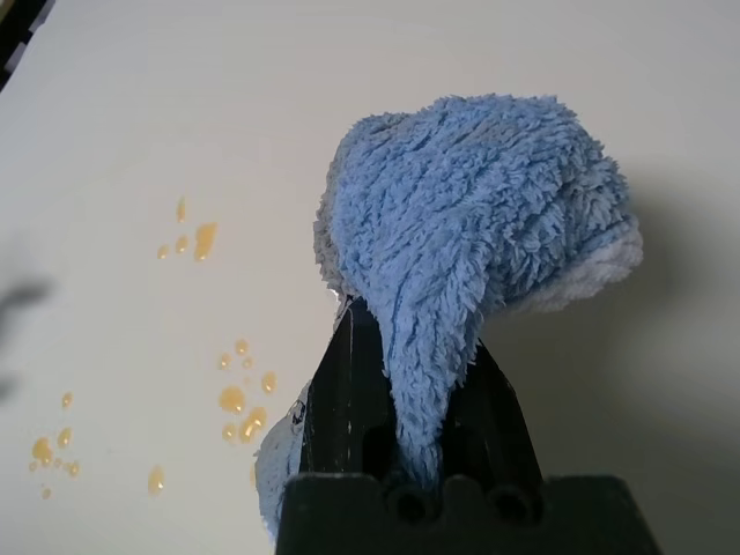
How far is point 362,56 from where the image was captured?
0.945ft

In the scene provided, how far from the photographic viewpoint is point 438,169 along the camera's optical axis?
90 mm

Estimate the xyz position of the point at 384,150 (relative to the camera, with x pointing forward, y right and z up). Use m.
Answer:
(0.101, 0.005, 0.028)

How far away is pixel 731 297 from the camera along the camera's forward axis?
0.140 m

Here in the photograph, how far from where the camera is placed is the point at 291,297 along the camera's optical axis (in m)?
0.242

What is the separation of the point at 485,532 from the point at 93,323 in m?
0.369

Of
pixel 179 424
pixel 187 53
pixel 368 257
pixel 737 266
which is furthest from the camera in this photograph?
pixel 187 53

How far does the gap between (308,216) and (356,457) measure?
0.658 ft

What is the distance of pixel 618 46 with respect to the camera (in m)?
0.193

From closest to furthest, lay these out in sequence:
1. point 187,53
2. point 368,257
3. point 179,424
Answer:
point 368,257
point 179,424
point 187,53

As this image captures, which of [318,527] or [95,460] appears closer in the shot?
[318,527]

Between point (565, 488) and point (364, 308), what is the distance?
0.055m

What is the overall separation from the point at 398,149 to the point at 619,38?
0.158 meters

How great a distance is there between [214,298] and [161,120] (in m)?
0.233

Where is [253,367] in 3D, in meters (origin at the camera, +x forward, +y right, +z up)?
(0.238, -0.057, -0.047)

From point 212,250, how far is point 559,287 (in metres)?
0.248

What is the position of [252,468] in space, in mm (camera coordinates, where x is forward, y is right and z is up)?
(214, -52, -91)

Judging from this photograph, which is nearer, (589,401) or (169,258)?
(589,401)

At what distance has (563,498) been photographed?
62mm

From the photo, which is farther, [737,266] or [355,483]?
[737,266]

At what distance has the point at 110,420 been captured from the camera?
0.291 meters

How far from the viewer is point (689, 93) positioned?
0.169 metres

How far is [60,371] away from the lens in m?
0.349
